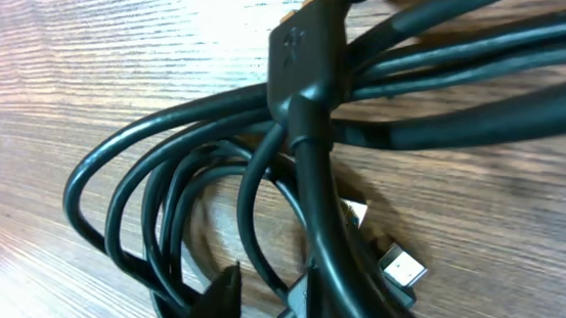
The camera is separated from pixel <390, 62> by 8.5 centimeters.
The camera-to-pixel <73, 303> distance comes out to 27.8 centimeters.
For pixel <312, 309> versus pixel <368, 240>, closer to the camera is pixel <312, 309>.
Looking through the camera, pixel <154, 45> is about 13.9 centimeters away.
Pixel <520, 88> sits 8.3 centimeters from the camera.
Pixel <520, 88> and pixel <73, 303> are 33.9 centimeters apart.
